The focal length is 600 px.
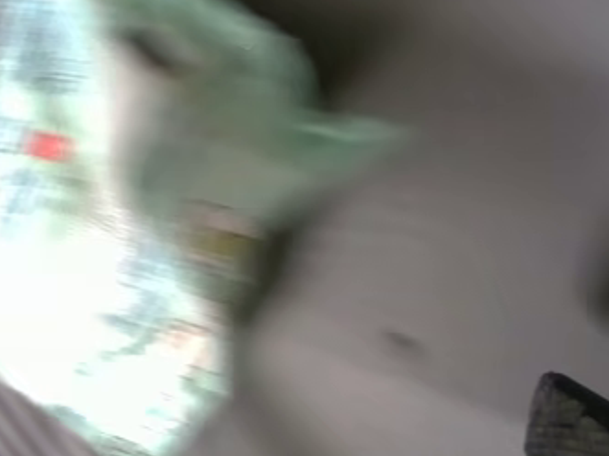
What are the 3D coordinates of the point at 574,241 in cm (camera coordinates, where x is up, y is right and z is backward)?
(-0.2, 4.9, -11.5)

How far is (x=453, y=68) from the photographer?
111 millimetres

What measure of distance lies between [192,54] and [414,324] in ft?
0.240

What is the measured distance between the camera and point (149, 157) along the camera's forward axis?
0.104 metres

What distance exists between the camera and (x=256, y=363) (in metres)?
0.151

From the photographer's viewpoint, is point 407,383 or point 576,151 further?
point 407,383

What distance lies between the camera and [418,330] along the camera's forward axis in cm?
13.3

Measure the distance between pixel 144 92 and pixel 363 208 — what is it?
2.03 inches

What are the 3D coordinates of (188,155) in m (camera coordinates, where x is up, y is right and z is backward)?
(0.013, -0.021, -0.105)

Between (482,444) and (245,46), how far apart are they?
0.323 feet

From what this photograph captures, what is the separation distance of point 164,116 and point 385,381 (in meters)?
0.079

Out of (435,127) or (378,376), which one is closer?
(435,127)

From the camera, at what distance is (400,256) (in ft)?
0.419

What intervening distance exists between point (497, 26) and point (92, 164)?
76mm

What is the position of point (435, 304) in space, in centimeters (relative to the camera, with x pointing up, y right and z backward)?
(-1.6, 2.7, -12.9)

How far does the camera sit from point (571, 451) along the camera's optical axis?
84 millimetres

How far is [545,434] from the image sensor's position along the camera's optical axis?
91 millimetres

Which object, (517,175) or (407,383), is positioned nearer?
(517,175)

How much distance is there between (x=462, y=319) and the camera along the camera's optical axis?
0.420ft

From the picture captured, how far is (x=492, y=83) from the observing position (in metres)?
0.109

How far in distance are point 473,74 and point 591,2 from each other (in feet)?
0.068
